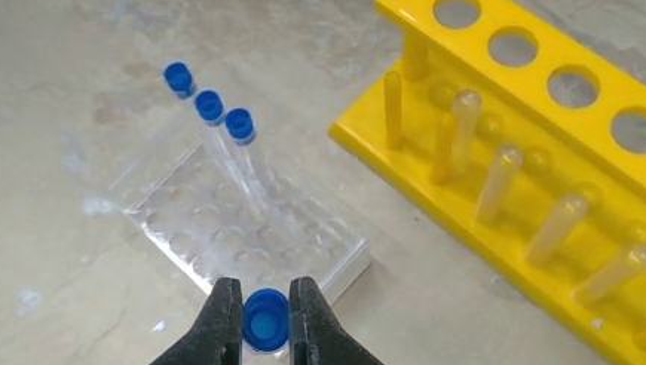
Input: the depth at pixel <299, 202>? (in cm) Tell me briefly.
Output: Pixel <299, 202> is at a depth of 37.3 cm.
Input: Pixel <517, 33> nearer to the lens than pixel <134, 42>? Yes or no?
Output: yes
Input: Does pixel <177, 25> lie beyond 60 cm of the camera? Yes or no?
Output: no
Input: does pixel <599, 346> sit closer to the lens than pixel <238, 321> does
Yes or no?
Output: no
Input: Pixel <109, 134> is how far from the camera? (in cm) Tell me briefly.
Output: The camera sees pixel <109, 134> at a depth of 40.3 cm.
